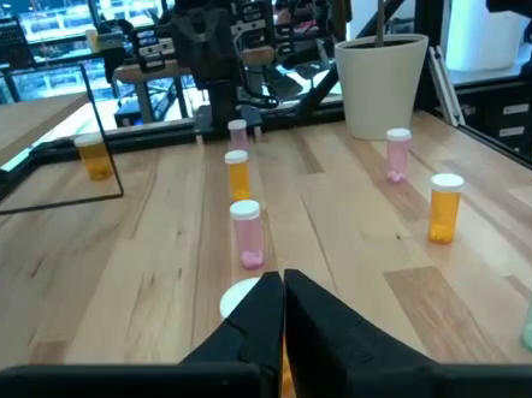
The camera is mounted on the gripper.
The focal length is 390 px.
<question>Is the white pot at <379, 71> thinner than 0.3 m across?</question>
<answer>Yep</answer>
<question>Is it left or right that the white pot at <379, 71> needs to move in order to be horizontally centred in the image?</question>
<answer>Left</answer>
